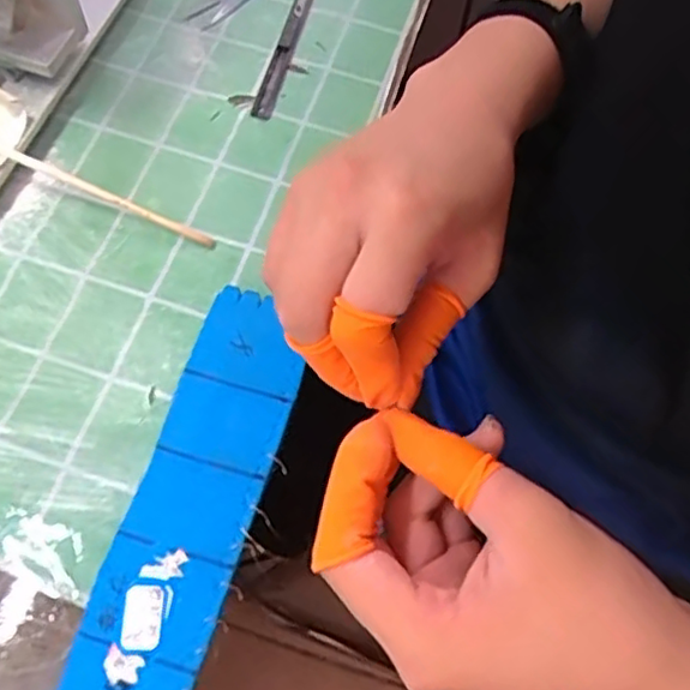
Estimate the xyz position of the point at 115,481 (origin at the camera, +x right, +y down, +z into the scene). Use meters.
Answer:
(-0.109, 0.064, 0.354)

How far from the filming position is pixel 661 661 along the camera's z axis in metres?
0.247

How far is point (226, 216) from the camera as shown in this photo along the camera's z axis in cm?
41.1

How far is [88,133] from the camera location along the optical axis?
0.426 metres

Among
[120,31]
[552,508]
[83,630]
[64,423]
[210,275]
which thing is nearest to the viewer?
[552,508]

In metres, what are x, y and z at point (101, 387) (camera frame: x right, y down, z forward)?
(-0.123, 0.020, 0.370)

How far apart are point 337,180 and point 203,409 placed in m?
0.142

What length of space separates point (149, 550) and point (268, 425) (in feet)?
0.246

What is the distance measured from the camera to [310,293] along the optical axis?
0.266 meters

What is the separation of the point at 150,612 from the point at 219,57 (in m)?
0.328

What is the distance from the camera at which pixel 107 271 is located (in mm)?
392

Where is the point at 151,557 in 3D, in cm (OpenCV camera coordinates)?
(-8.5, 9.2, 33.2)

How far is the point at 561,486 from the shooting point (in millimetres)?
433

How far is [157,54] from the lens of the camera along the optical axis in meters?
0.453

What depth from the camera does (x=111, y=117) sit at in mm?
430

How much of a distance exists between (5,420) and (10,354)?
35 mm

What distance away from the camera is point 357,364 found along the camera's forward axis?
0.270m

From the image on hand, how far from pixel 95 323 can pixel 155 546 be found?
0.121m

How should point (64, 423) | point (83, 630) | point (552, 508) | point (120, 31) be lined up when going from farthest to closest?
1. point (120, 31)
2. point (64, 423)
3. point (83, 630)
4. point (552, 508)

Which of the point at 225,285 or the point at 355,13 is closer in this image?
the point at 225,285

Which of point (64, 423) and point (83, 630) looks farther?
point (64, 423)

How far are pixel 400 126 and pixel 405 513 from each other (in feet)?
0.503

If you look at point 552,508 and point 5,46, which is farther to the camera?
point 5,46
